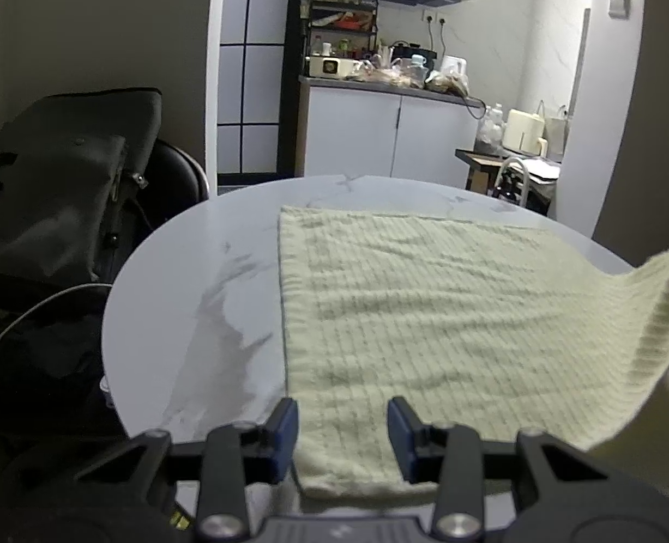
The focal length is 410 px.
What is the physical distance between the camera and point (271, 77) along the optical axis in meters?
2.279

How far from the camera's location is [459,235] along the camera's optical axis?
0.409m

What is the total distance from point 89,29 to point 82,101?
184 mm

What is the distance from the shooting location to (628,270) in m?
0.406

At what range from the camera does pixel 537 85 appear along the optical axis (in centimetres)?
223.8

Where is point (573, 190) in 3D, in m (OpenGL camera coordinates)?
(0.818, 0.296, -1.198)

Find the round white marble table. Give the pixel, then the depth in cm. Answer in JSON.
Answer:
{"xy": [192, 309], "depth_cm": 24.6}

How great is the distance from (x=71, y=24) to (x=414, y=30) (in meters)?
2.139

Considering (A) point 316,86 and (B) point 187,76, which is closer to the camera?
(B) point 187,76

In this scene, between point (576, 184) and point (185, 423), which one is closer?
point (185, 423)

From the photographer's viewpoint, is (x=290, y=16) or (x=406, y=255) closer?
(x=406, y=255)

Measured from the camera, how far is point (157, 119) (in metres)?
0.643

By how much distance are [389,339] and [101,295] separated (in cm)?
48.5

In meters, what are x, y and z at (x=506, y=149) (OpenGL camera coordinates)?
(0.994, 0.732, -2.136)

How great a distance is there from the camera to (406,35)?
2179 mm

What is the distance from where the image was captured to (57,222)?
518 millimetres

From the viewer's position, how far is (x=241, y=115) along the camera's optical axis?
2.371 metres

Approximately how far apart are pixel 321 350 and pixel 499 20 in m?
2.851
